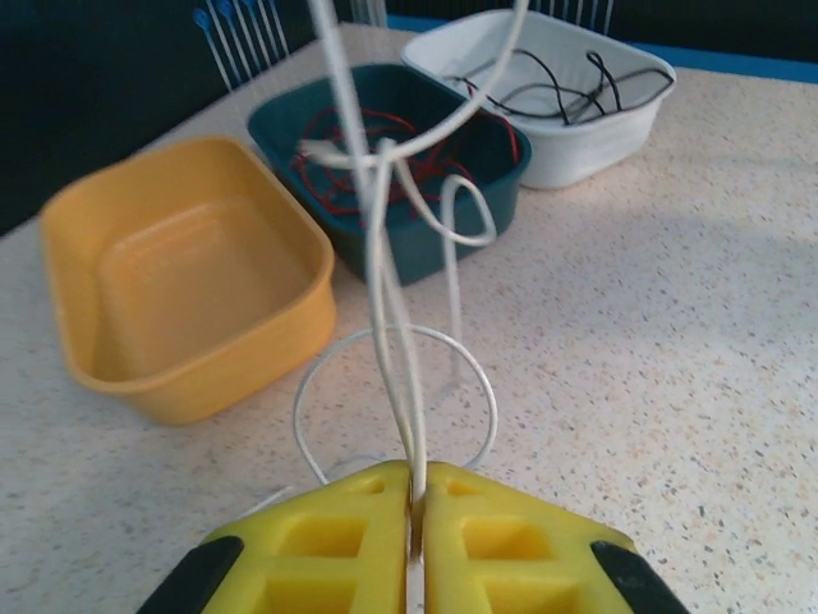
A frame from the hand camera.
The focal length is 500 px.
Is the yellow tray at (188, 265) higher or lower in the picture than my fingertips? higher
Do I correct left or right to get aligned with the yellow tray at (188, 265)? left
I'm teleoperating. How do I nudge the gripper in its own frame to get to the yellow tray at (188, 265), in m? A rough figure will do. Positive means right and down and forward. -0.19, 0.08, 0.31
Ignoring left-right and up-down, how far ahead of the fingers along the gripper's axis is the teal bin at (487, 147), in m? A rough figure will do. 0.35
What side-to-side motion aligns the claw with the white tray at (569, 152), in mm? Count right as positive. 117
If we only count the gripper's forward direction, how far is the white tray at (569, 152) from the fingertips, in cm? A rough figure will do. 33
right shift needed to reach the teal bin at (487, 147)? yes
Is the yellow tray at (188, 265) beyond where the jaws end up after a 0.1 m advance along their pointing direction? yes
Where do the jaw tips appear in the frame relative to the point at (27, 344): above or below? below
